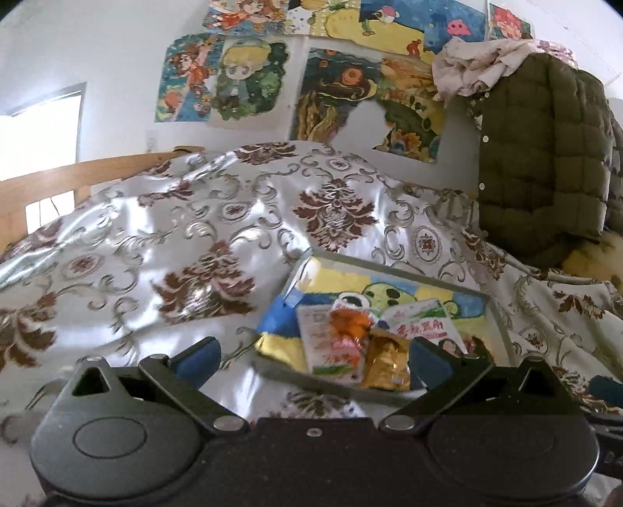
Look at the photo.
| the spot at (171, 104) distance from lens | 34.9 inches. |
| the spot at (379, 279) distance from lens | 19.7 inches. |
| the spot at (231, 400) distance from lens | 10.9 inches. |
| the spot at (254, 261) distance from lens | 18.0 inches. |
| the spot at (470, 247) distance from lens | 23.5 inches. |
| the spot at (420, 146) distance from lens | 36.4 inches. |
